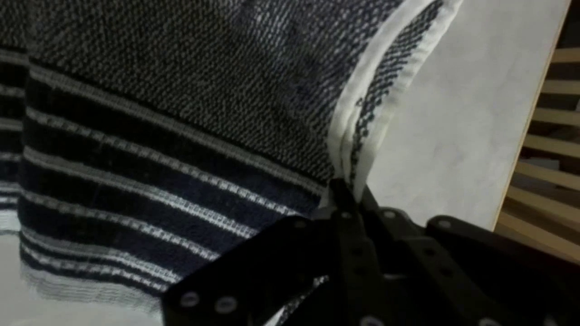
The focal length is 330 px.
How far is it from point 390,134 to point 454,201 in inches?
5.64

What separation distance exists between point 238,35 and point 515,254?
0.156m

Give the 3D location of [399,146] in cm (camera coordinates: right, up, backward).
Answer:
(11.4, 2.0, -34.7)

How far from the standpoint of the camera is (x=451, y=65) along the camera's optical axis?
0.344 m

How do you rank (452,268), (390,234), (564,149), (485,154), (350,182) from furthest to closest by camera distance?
(564,149) → (485,154) → (350,182) → (390,234) → (452,268)

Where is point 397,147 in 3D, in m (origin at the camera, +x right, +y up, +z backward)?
(0.111, 0.018, -0.346)

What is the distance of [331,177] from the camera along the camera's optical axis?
0.177 metres

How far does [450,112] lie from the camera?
1.188 ft

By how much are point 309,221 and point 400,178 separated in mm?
262

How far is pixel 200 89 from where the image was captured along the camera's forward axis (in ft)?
0.599

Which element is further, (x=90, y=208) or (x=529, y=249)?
(x=90, y=208)

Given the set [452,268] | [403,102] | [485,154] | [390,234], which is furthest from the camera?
[485,154]

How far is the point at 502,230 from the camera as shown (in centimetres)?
91.5

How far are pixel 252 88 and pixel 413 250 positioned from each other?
4.79 inches

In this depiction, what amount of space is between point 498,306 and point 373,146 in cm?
8.5

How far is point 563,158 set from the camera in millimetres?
774

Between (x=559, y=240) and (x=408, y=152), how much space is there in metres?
0.712

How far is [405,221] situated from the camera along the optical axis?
0.126m

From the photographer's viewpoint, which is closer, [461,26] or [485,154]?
[461,26]

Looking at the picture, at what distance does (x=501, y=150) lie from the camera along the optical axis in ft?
1.365

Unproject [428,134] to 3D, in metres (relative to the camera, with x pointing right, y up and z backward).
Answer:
(0.149, 0.033, -0.358)

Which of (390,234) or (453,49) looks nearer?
(390,234)

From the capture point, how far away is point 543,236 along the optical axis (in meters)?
0.828
